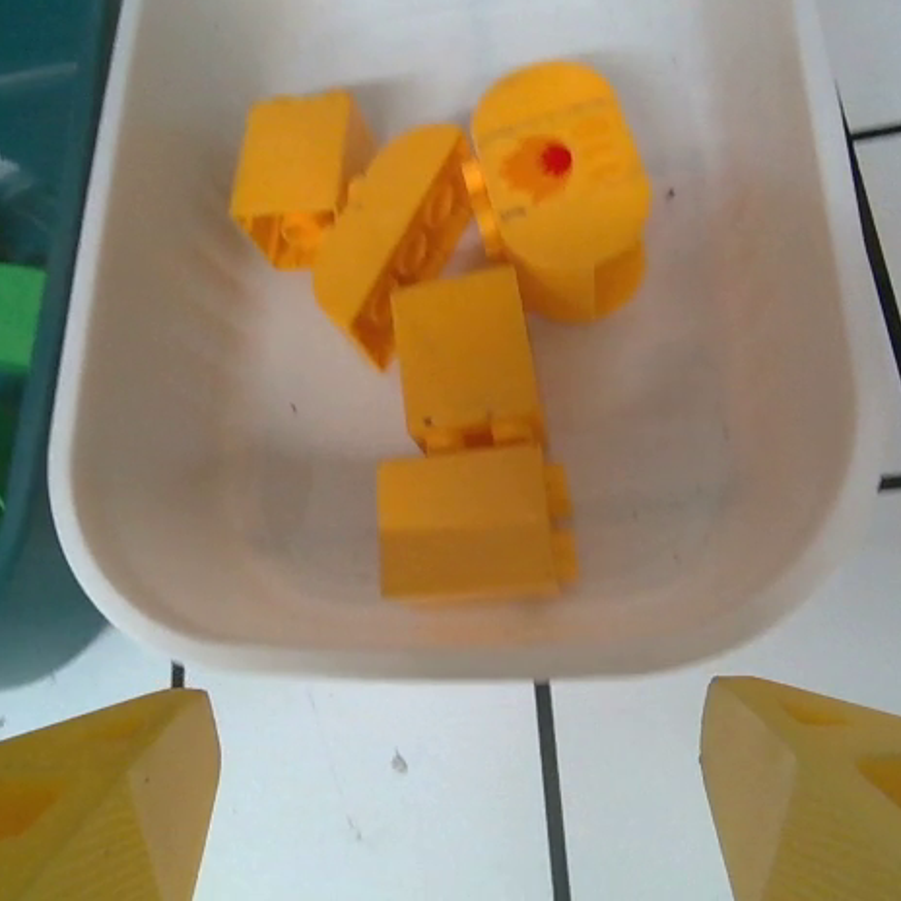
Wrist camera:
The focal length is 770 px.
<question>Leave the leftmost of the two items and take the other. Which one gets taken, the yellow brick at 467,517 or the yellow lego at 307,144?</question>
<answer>the yellow brick</answer>
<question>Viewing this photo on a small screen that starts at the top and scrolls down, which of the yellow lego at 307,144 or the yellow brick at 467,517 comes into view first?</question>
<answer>the yellow lego</answer>
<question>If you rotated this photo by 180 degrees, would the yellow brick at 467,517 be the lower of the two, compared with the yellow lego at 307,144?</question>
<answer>no</answer>
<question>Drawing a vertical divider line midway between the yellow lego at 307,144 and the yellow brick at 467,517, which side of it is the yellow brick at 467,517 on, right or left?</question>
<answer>right</answer>
